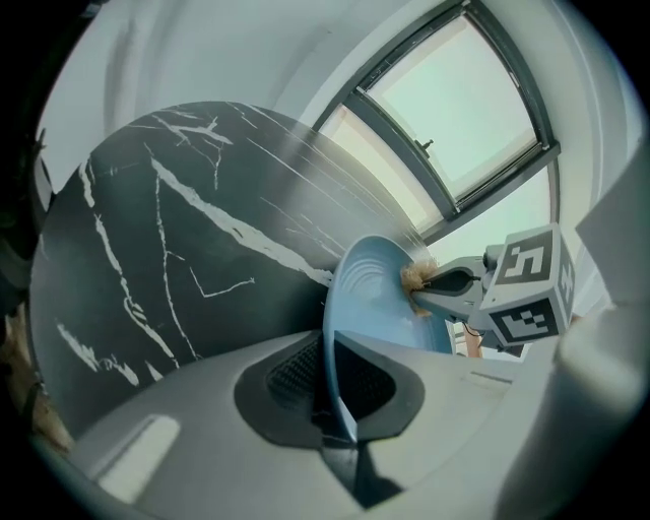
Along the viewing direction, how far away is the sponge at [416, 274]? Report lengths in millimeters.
202 millimeters
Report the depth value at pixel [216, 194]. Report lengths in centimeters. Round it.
11 centimeters
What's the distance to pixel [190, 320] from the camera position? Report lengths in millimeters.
66 millimeters
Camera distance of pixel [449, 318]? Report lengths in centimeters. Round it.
15 centimeters
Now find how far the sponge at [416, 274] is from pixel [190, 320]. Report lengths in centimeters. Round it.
25 centimeters
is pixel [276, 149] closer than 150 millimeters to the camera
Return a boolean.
False
